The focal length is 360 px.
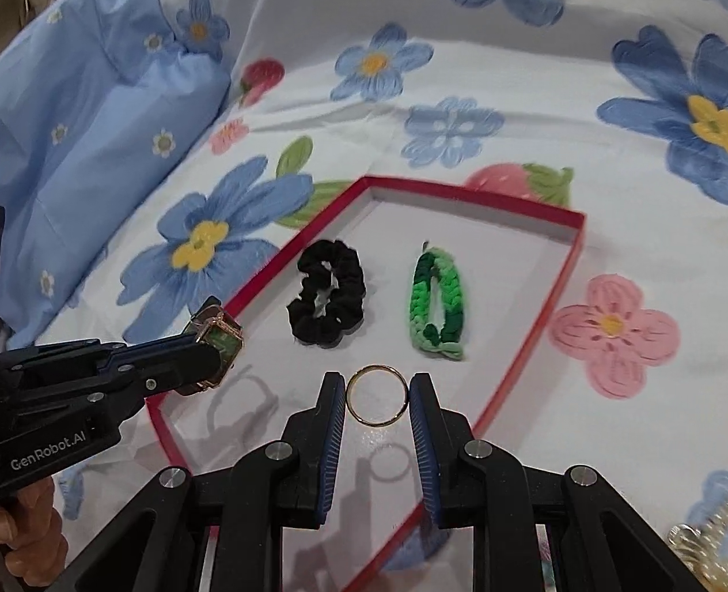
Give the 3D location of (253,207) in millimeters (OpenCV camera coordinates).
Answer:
(-126, -100, 381)

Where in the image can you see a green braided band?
(439, 305)

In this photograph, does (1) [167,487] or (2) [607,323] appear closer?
(1) [167,487]

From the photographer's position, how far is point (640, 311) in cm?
16.7

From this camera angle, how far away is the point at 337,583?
13.7 cm

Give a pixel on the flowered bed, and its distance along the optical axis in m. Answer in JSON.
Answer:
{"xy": [539, 86], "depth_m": 0.300}

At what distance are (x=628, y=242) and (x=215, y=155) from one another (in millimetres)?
548

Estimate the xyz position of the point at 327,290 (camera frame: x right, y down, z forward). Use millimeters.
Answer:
(-27, -4, 265)

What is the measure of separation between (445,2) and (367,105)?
0.171 meters

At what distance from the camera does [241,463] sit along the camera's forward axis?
74 mm

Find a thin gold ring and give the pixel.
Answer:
(378, 394)

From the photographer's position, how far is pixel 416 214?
295 millimetres

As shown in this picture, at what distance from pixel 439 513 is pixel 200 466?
207 millimetres

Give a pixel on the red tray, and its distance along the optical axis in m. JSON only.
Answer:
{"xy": [568, 264], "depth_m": 0.185}

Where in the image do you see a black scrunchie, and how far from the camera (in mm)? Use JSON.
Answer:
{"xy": [326, 299], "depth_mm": 260}

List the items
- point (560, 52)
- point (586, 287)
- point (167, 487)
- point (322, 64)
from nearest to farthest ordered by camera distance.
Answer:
point (167, 487) < point (586, 287) < point (560, 52) < point (322, 64)

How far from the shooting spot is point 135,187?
1.611 feet

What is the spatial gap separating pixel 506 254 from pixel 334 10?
1.385ft

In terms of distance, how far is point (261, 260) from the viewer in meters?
0.320

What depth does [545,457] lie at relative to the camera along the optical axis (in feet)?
0.480

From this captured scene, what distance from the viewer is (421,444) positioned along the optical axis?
0.304 feet

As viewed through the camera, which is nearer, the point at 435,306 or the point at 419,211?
the point at 435,306
